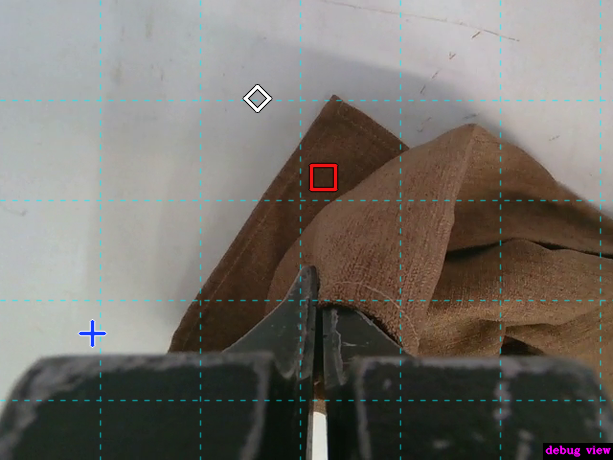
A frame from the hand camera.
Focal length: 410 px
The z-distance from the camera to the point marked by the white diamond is 235mm.
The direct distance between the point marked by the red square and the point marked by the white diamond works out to 58mm.
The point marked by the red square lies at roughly 240mm from the camera.
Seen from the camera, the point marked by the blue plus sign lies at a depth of 249mm.
